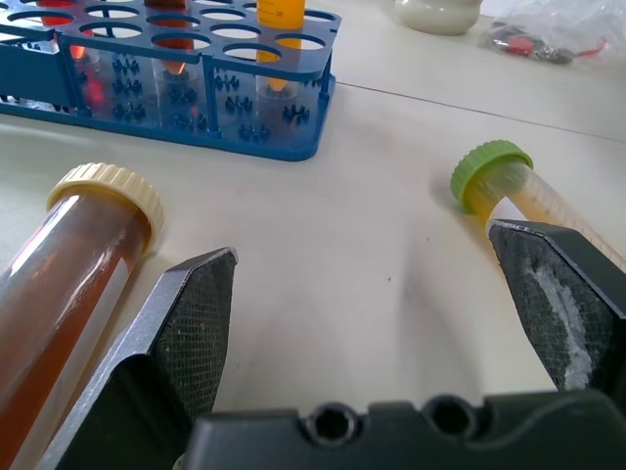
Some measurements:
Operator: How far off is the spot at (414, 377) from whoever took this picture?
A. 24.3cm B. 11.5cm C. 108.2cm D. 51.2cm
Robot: B
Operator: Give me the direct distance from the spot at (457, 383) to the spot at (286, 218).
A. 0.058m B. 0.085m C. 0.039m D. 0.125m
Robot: B
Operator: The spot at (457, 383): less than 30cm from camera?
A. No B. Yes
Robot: B
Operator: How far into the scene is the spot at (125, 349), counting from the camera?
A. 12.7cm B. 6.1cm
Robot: B
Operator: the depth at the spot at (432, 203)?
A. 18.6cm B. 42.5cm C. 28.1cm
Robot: A
